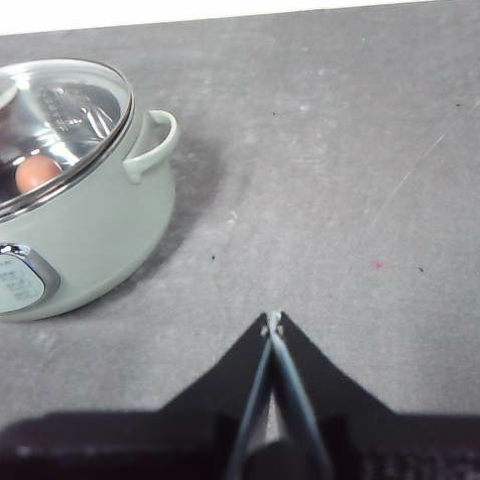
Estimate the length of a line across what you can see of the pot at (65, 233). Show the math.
True size ≈ 24.9 cm
Opposite edges: (61, 59), (61, 314)
Apparent size = 314 - 59 = 255 px
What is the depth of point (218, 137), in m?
0.57
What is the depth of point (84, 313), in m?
0.42
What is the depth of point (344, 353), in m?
0.36
